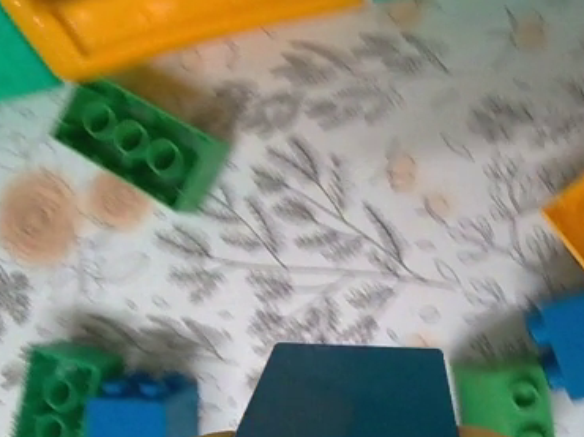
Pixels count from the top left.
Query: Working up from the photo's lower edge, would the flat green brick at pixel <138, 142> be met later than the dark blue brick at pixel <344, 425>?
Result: Yes.
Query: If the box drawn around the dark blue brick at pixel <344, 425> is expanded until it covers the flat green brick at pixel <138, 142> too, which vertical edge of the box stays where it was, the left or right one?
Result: Right.
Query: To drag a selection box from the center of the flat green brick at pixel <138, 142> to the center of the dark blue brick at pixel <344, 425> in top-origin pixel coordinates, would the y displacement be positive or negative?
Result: Positive.
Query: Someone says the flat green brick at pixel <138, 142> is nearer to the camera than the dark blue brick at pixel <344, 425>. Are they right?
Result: No.
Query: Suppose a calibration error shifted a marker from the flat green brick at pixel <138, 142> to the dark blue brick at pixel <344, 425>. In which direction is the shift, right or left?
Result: Right.
